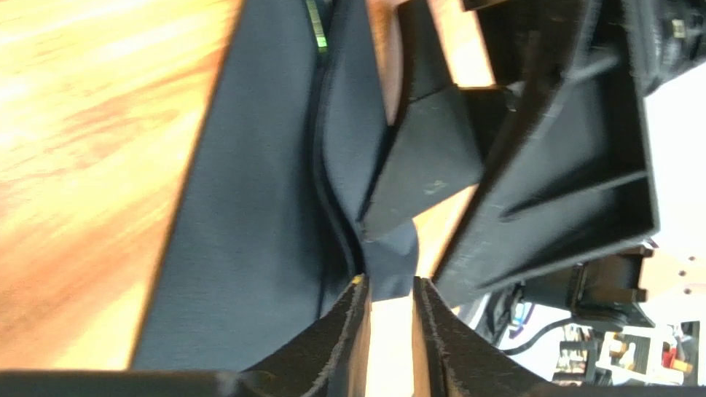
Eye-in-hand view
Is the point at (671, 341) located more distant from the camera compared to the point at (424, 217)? yes
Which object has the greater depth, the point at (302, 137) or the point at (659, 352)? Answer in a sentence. From the camera's viewpoint, the farther of the point at (302, 137) and the point at (659, 352) is the point at (659, 352).
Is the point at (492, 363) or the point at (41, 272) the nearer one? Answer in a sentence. From the camera's viewpoint, the closer of the point at (492, 363) and the point at (41, 272) is the point at (492, 363).
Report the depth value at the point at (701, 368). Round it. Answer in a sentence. The estimated depth of the point at (701, 368) from the camera is 380 centimetres.
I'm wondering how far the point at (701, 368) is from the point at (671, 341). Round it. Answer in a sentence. The straight-line distance between the point at (671, 341) and the point at (701, 368) is 33 centimetres.
